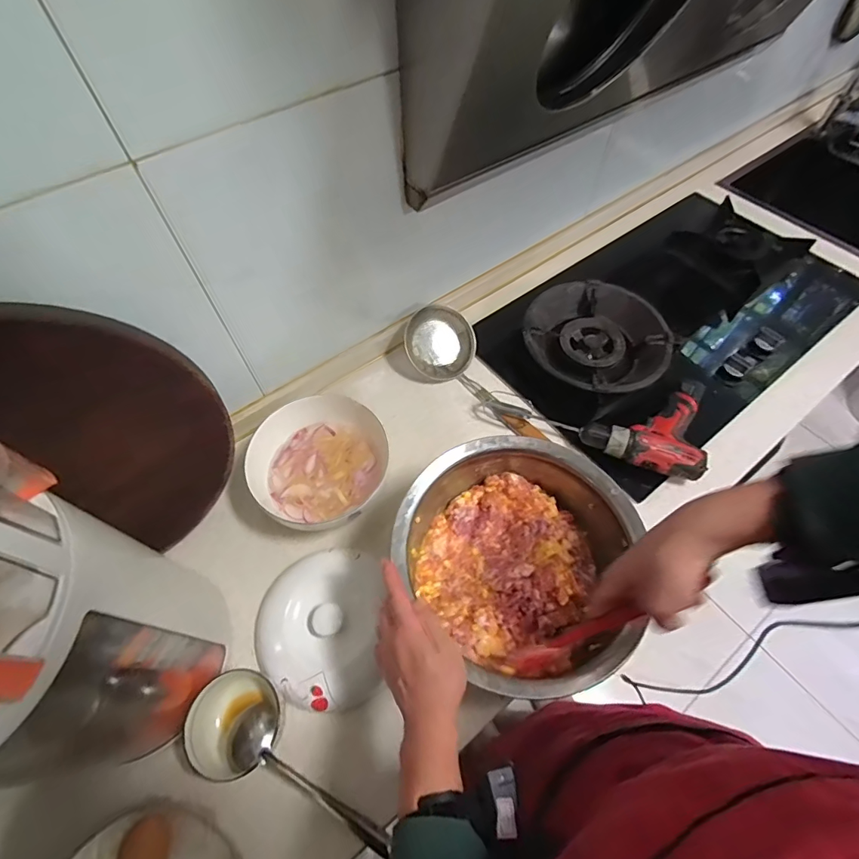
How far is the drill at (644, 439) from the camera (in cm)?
71.1
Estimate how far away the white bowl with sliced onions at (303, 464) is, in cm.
67.7
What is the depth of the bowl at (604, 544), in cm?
53.8
